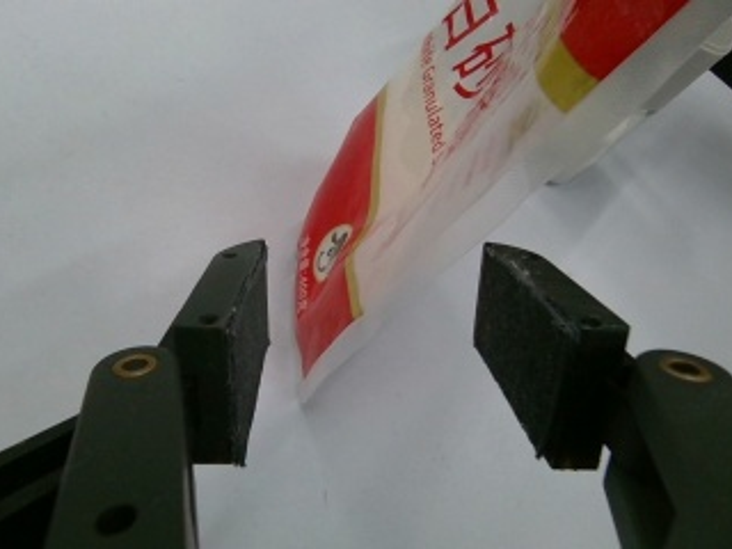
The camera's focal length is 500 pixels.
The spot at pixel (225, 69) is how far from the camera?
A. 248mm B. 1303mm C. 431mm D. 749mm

A

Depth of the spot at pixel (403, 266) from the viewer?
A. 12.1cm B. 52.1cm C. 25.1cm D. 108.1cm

A

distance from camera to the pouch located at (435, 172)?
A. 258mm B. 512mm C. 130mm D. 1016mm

C

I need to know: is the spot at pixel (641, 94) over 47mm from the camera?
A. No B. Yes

B

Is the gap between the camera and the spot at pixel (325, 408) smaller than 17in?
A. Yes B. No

A

